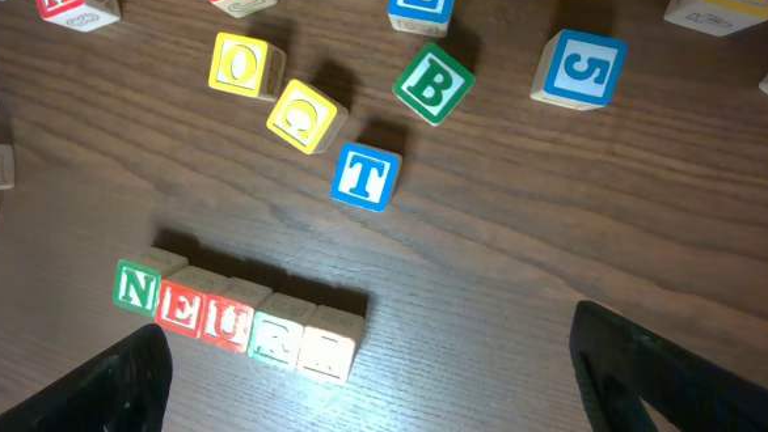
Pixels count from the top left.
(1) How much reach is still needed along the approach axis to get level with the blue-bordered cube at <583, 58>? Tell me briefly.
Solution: Estimated 5.2 inches.
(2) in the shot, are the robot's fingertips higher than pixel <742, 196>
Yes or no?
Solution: No.
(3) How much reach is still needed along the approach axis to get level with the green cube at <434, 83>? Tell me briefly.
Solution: Estimated 5.5 inches.
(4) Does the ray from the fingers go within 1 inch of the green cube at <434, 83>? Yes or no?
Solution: No.
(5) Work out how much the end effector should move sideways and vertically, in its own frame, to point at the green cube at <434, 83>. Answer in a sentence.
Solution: It's 1.5 inches to the right and 1.4 inches up in the gripper's frame.
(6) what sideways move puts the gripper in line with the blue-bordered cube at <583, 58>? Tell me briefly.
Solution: For the blue-bordered cube at <583, 58>: 4.1 inches to the right.
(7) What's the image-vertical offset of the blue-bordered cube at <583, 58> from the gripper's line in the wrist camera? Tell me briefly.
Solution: 1.9 inches up relative to the gripper axis.
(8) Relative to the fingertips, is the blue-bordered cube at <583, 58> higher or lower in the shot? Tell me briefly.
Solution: In the shot, the blue-bordered cube at <583, 58> appears higher than the fingertips.
